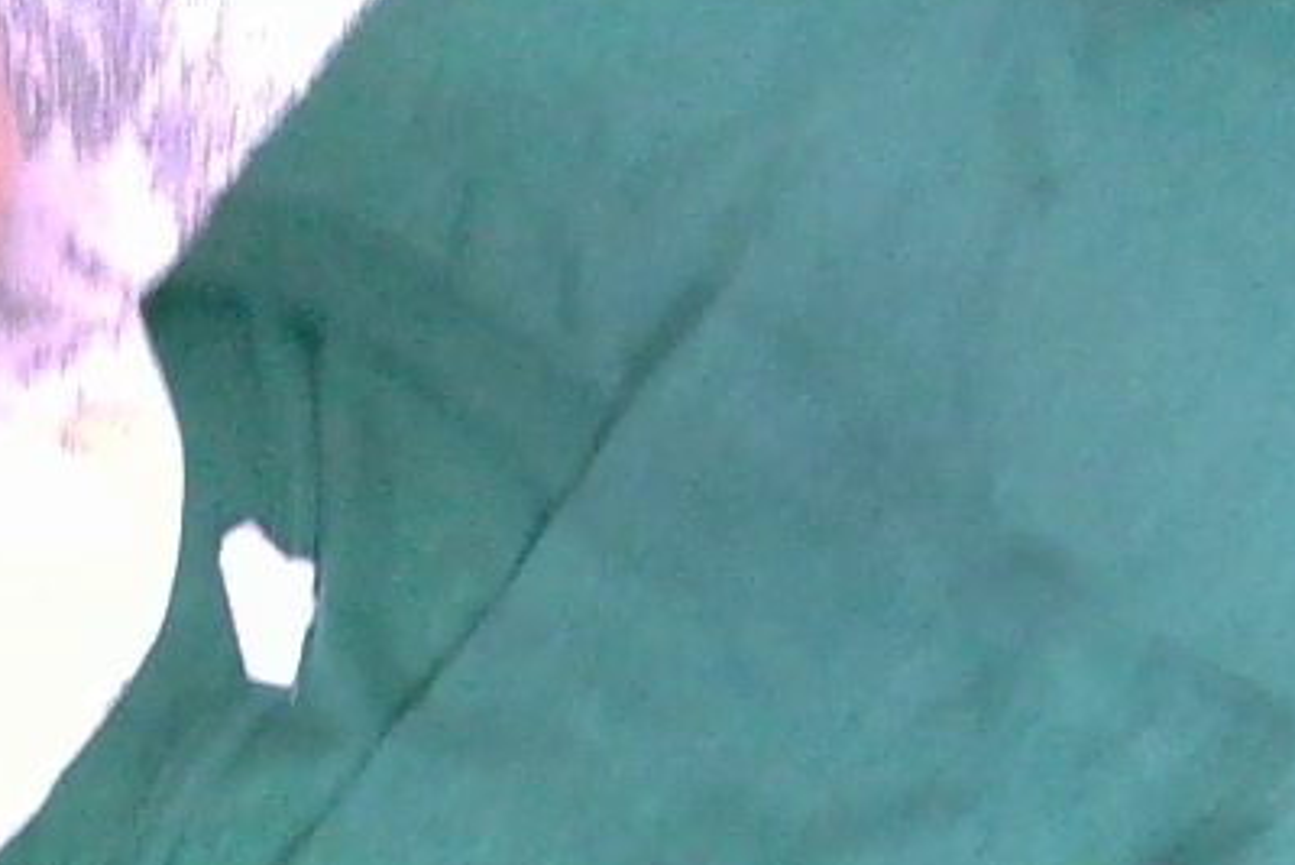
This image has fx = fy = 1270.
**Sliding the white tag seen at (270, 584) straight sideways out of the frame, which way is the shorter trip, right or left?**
Left

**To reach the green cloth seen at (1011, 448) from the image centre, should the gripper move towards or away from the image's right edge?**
Towards

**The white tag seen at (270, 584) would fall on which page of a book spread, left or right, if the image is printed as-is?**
Left

